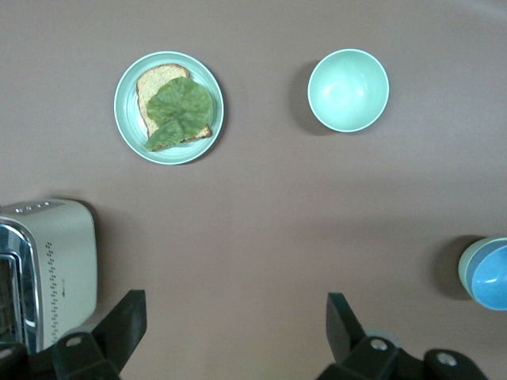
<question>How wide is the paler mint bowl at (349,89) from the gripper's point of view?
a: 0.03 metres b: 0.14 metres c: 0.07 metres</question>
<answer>b: 0.14 metres</answer>
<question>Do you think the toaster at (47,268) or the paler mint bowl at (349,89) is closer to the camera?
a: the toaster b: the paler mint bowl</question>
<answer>a: the toaster</answer>
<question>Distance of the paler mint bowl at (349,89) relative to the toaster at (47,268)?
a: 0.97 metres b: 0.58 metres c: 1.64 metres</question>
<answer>b: 0.58 metres</answer>
